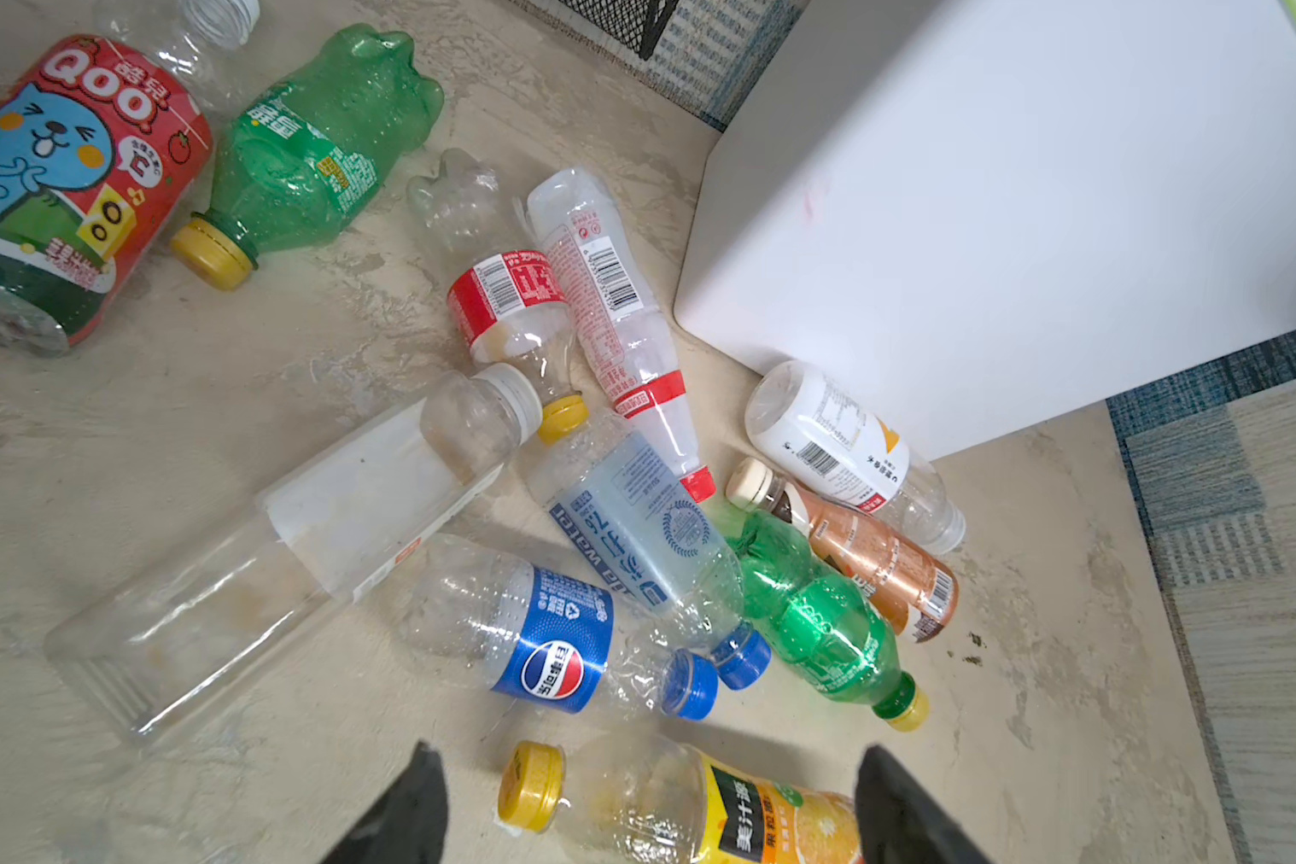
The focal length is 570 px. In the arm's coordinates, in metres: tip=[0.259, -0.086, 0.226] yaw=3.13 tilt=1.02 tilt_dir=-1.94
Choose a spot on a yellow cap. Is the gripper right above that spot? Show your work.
Yellow cap: at (532, 785)
Spot straight below the gripper: (430, 758)
Error right in the image ≈ 0.034 m
Error up in the image ≈ -0.009 m
Image right, in the arm's axes = (cos(yaw), sin(yaw)) = (cos(3.13), sin(3.13)) = (-1.000, 0.012)
Image up, in the arm's axes = (-sin(yaw), cos(yaw)) = (-0.012, -1.000)
Move = error right · image right + error up · image up = 0.034 · (-1.000, 0.012) + (-0.009) · (-0.012, -1.000) = (-0.034, 0.009) m
New position = tip + move = (0.259, -0.086) + (-0.034, 0.009) = (0.225, -0.077) m
Length of the move = √((-0.034)² + 0.009²) = 0.035 m
Lined up (within 0.02 m)? 0.035 ≥ 0.02, so no
